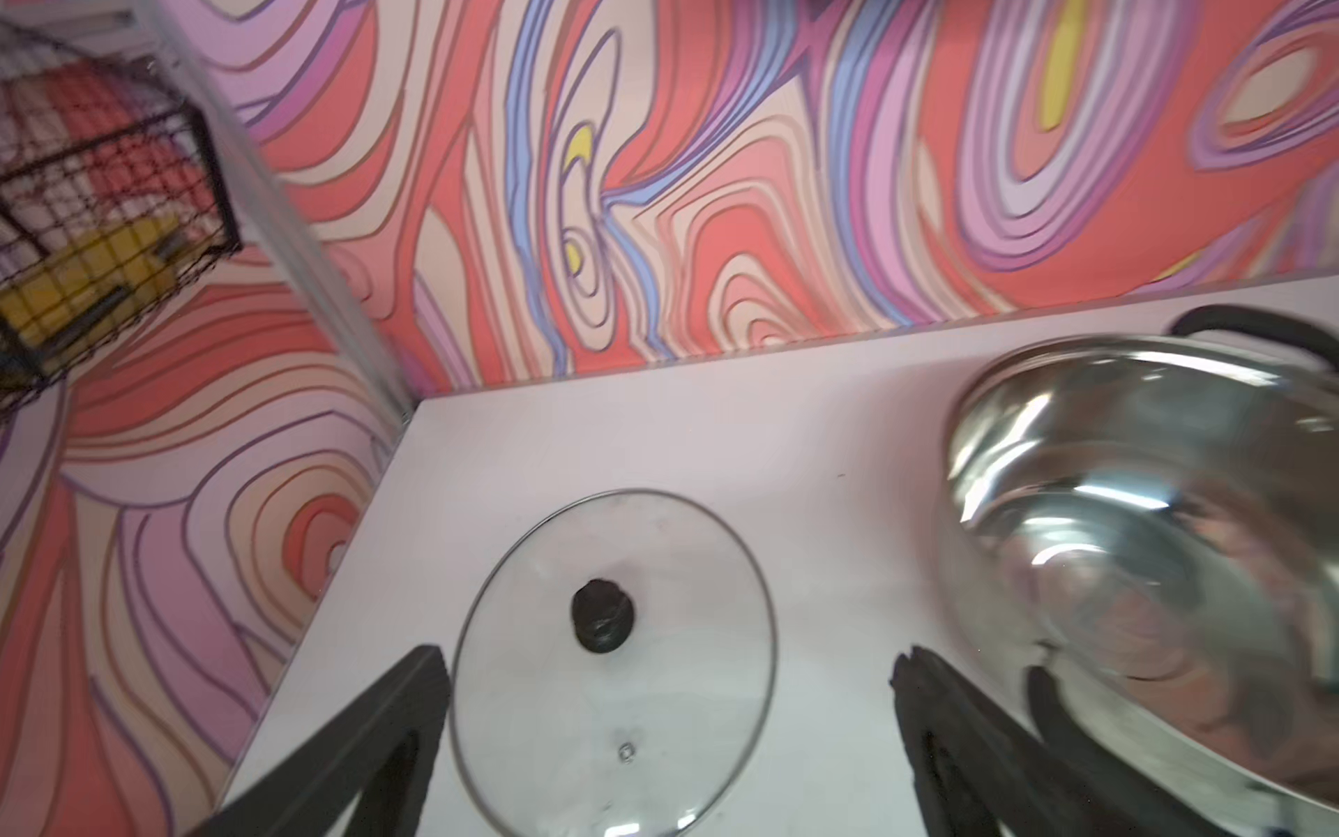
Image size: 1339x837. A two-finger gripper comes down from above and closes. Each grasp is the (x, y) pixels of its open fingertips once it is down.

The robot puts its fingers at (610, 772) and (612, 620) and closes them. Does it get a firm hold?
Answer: No

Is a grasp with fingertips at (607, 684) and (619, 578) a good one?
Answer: Yes

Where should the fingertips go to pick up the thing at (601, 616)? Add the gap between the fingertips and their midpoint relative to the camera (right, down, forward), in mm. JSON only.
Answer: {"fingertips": [[568, 658], [646, 598]], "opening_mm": 67, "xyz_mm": [-47, 149, 344]}

